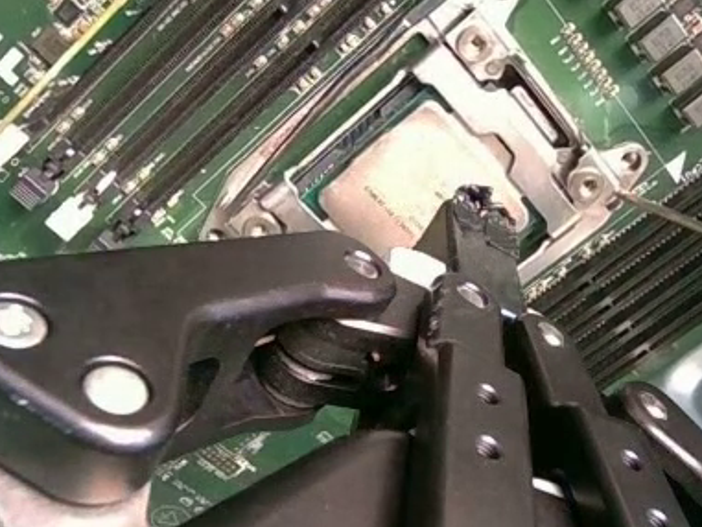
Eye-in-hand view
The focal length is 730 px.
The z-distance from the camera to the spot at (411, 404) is 101 mm.
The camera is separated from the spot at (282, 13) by 167 mm.
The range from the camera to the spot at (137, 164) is 182 mm.
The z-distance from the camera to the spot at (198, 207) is 191 mm.
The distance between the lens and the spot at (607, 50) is 172 mm.
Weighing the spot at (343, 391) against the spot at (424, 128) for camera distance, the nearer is the spot at (343, 391).
